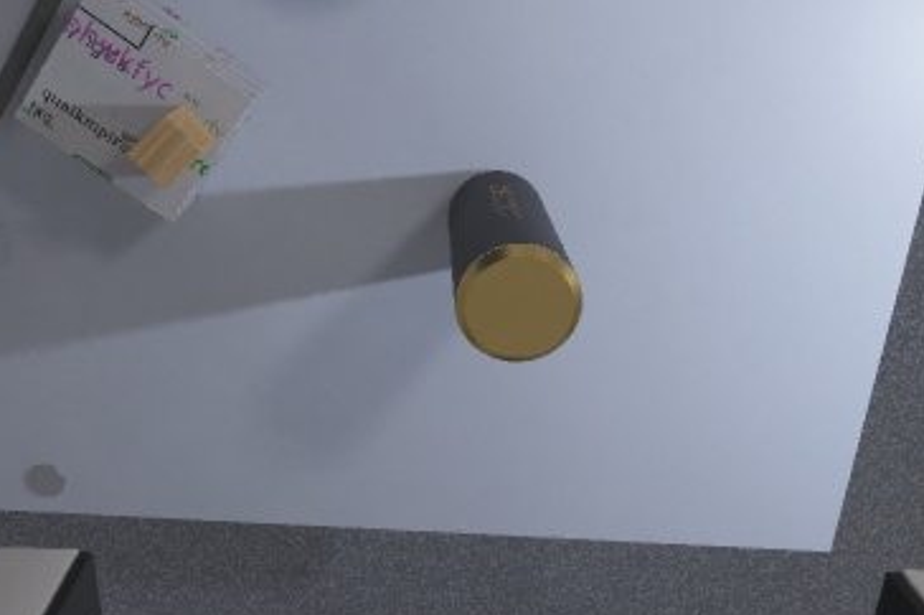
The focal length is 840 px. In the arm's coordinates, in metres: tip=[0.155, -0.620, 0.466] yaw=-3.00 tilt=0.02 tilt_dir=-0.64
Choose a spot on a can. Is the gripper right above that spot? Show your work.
Can: at (508, 270)
Going straight down, the gripper lands at: (441, 99)
Gap right in the picture ~ 0.027 m
Gap up in the picture ~ -0.046 m
Picture right, in the arm's axes = (cos(yaw), sin(yaw)) = (cos(-3.00), sin(-3.00)) = (-0.990, -0.141)
Picture up, in the arm's axes = (-sin(yaw), cos(yaw)) = (0.141, -0.990)
Move = gap right * picture right + gap up * picture up = 0.027 * (-0.990, -0.141) + (-0.046) * (0.141, -0.990) = (-0.033, 0.042) m
New position = tip + move = (0.155, -0.620) + (-0.033, 0.042) = (0.122, -0.578) m
Length of the move = sqrt((-0.033)**2 + 0.042**2) = 0.053 m
Lined up (within 0.02 m)? 0.053 >= 0.02, so no
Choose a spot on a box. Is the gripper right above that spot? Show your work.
Box: at (133, 85)
Going straight down, the gripper lands at: (441, 99)
Gap right in the picture ~ -0.148 m
Gap up in the picture ~ 0.012 m
Picture right, in the arm's axes = (cos(yaw), sin(yaw)) = (cos(-3.00), sin(-3.00)) = (-0.990, -0.141)
Picture up, in the arm's axes = (-sin(yaw), cos(yaw)) = (0.141, -0.990)
Move = gap right * picture right + gap up * picture up = -0.148 * (-0.990, -0.141) + 0.012 * (0.141, -0.990) = (0.148, 0.009) m
New position = tip + move = (0.155, -0.620) + (0.148, 0.009) = (0.303, -0.611) m
Length of the move = sqrt(0.148**2 + 0.009**2) = 0.148 m
Lined up (within 0.02 m)? 0.148 >= 0.02, so no
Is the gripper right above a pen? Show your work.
Pen: at (41, 16)
Going straight down, the gripper lands at: (441, 99)
Gap right in the picture ~ -0.206 m
Gap up in the picture ~ 0.041 m
Picture right, in the arm's axes = (cos(yaw), sin(yaw)) = (cos(-3.00), sin(-3.00)) = (-0.990, -0.141)
Picture up, in the arm's axes = (-sin(yaw), cos(yaw)) = (0.141, -0.990)
Move = gap right * picture right + gap up * picture up = -0.206 * (-0.990, -0.141) + 0.041 * (0.141, -0.990) = (0.210, -0.012) m
New position = tip + move = (0.155, -0.620) + (0.210, -0.012) = (0.365, -0.632) m
Length of the move = sqrt(0.210**2 + (-0.012)**2) = 0.210 m
Lined up (within 0.02 m)? 0.210 >= 0.02, so no
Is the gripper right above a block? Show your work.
Block: at (171, 146)
Going straight down, the gripper lands at: (441, 99)
Gap right in the picture ~ -0.123 m
Gap up in the picture ~ -0.011 m
Picture right, in the arm's axes = (cos(yaw), sin(yaw)) = (cos(-3.00), sin(-3.00)) = (-0.990, -0.141)
Picture up, in the arm's axes = (-sin(yaw), cos(yaw)) = (0.141, -0.990)
Move = gap right * picture right + gap up * picture up = -0.123 * (-0.990, -0.141) + (-0.011) * (0.141, -0.990) = (0.120, 0.028) m
New position = tip + move = (0.155, -0.620) + (0.120, 0.028) = (0.275, -0.592) m
Length of the move = sqrt(0.120**2 + 0.028**2) = 0.123 m
Lined up (within 0.02 m)? 0.123 >= 0.02, so no
